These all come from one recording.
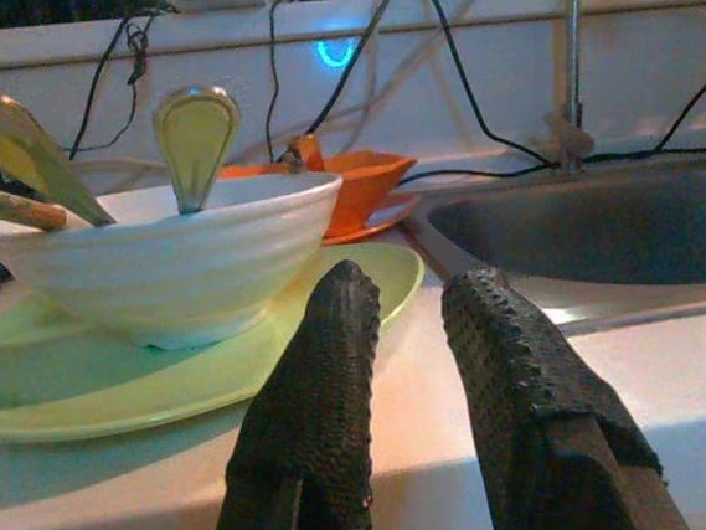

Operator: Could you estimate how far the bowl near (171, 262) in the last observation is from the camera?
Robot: The depth is 18.6 centimetres.
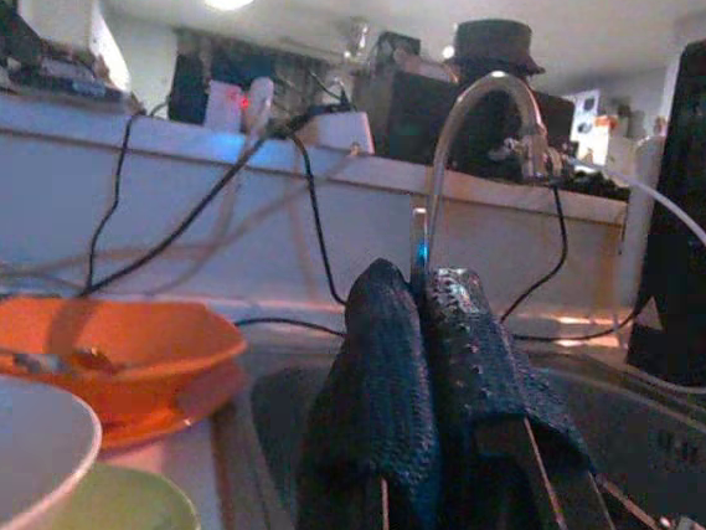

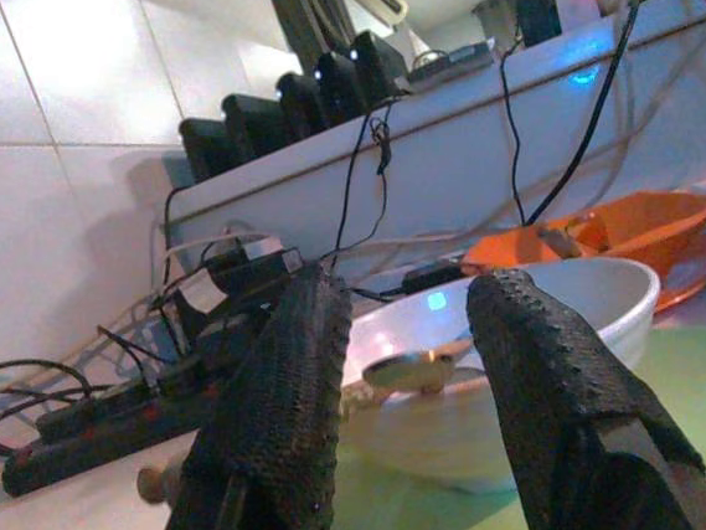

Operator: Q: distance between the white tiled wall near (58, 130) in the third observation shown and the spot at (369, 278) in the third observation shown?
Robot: I'd say 44.9 centimetres.
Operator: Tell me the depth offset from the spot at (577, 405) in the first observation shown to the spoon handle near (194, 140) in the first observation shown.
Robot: It's 12.2 centimetres deeper.
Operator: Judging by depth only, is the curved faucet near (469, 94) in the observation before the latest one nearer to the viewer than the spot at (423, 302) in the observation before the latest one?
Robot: No.
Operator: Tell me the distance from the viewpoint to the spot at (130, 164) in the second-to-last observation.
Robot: 53.0 centimetres, roughly.
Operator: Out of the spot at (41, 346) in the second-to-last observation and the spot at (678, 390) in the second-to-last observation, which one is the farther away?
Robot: It's the spot at (678, 390) in the second-to-last observation.
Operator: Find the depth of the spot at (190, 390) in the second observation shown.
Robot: Around 39.1 centimetres.
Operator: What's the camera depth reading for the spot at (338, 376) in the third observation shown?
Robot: Approximately 8.0 centimetres.
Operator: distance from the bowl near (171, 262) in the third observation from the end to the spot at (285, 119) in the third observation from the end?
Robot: Estimated: 45.5 centimetres.
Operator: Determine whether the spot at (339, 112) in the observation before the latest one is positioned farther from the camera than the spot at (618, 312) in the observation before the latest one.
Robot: No.
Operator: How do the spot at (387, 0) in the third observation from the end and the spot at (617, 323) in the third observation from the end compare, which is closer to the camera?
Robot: That would be the spot at (617, 323) in the third observation from the end.
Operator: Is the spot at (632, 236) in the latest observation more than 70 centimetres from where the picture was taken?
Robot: No.
